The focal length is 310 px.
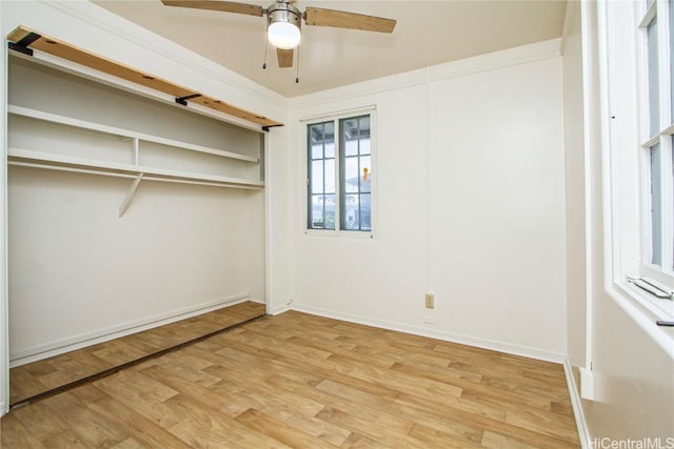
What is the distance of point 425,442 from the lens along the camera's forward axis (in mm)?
1590

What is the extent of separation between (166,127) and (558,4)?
11.4 feet

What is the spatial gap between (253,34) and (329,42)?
1.97 ft

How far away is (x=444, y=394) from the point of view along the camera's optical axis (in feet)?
6.59

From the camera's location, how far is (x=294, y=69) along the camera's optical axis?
10.0ft

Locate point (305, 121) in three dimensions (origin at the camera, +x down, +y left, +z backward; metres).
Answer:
(-1.23, 0.37, -3.74)

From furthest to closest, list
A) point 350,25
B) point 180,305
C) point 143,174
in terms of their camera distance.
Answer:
1. point 180,305
2. point 143,174
3. point 350,25

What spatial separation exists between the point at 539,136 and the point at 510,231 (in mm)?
806

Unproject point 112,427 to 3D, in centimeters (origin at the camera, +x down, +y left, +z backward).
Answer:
(109, 121, -169)

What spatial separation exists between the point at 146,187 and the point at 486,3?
326 centimetres

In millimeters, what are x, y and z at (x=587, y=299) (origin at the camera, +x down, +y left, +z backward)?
(372, -1243, -1562)

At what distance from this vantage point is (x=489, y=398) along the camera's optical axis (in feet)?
6.48

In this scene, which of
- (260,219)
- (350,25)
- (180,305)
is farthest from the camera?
(260,219)

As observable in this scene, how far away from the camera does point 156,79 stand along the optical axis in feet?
7.33

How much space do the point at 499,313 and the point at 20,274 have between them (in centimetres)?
379

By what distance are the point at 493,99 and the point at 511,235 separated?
3.86 ft

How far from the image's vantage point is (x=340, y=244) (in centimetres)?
352

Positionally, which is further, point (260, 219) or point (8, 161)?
point (260, 219)

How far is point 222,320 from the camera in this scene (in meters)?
3.44

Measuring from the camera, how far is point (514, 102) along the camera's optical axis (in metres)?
2.63

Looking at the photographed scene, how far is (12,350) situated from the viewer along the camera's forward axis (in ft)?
7.52

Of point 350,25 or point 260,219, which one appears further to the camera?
point 260,219
